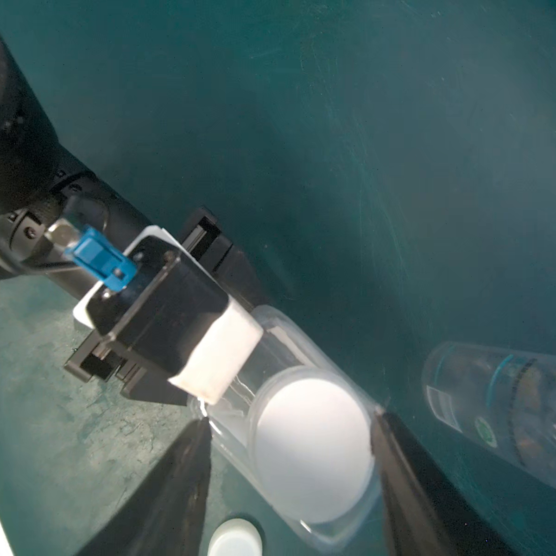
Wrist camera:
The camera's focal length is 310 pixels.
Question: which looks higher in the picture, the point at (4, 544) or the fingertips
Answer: The fingertips.

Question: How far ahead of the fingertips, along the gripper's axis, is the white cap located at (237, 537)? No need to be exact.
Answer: Roughly 6 cm.

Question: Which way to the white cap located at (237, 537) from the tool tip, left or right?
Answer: Left.

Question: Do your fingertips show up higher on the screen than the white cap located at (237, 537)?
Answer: Yes.

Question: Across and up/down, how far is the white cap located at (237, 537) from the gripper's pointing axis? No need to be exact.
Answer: 4 cm left, then 18 cm down.

